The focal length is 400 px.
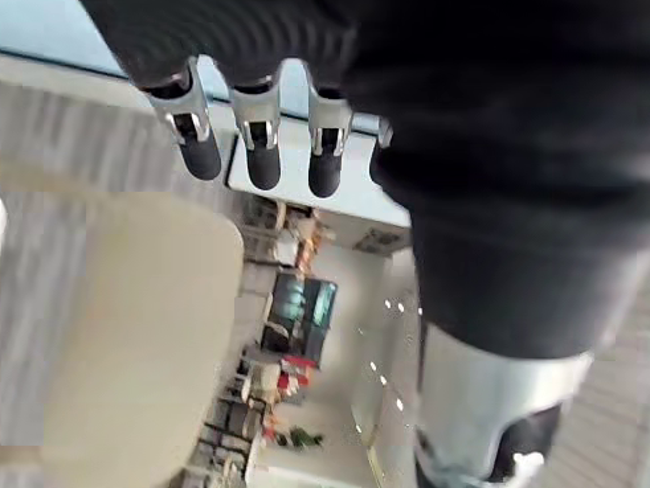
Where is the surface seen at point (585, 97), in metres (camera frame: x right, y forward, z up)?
(0.032, 0.052, 0.018)

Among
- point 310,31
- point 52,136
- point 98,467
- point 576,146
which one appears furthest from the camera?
point 52,136

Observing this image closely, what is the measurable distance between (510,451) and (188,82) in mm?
124

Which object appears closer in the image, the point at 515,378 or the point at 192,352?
the point at 515,378

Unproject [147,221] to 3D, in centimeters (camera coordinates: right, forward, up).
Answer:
(-21.4, 47.3, 2.7)

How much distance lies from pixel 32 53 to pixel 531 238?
24.27 inches

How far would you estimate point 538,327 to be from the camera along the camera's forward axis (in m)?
0.06

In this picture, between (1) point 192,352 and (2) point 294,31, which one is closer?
(2) point 294,31

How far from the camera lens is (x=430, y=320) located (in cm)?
7.4

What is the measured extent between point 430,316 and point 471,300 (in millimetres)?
11

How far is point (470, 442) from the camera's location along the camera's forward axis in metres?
0.07

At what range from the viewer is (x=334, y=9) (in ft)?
0.22

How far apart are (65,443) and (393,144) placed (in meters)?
0.55

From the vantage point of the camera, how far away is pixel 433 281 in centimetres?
6.9

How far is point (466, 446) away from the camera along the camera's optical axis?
0.08 m

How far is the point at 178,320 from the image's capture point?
497 millimetres

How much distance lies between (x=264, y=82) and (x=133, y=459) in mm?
518

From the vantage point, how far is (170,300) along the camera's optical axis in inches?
19.35

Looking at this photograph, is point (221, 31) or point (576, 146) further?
point (221, 31)

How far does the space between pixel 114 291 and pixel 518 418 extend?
48.7 cm

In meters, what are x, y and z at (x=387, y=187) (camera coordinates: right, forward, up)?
(0.010, 0.067, 0.009)

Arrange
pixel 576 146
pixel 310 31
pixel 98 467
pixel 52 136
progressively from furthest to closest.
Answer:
pixel 52 136 → pixel 98 467 → pixel 310 31 → pixel 576 146

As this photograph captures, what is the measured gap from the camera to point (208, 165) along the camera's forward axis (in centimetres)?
18.6
